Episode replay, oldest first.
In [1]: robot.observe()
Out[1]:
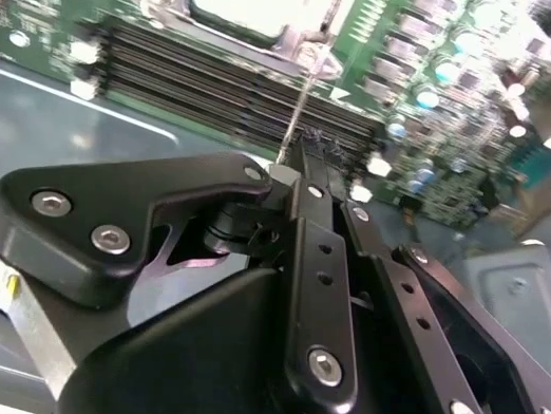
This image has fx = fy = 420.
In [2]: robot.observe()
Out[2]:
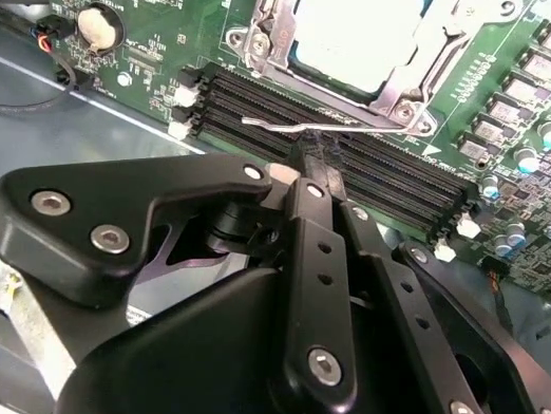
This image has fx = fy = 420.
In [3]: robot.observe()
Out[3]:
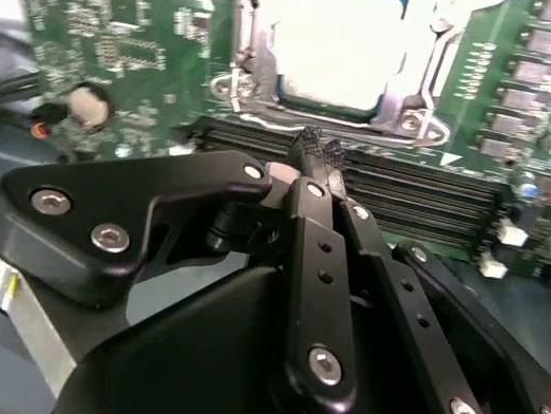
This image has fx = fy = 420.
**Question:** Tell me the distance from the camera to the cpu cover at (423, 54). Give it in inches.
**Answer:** 6in.

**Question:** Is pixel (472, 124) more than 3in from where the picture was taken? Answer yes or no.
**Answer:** Yes.

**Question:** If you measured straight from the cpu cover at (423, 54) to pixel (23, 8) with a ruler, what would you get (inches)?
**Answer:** 7in.

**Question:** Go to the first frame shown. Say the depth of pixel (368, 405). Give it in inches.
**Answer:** 3in.

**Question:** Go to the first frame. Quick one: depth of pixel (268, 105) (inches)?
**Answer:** 8in.

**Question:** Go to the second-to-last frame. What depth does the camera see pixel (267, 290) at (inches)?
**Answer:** 3in.

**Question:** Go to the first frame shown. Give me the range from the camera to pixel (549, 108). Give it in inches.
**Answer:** 7in.

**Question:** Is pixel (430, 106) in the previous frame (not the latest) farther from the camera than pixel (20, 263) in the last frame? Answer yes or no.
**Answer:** Yes.

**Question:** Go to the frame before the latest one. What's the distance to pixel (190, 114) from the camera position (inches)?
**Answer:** 8in.

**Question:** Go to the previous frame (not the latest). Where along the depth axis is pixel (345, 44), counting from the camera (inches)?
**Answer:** 7in.

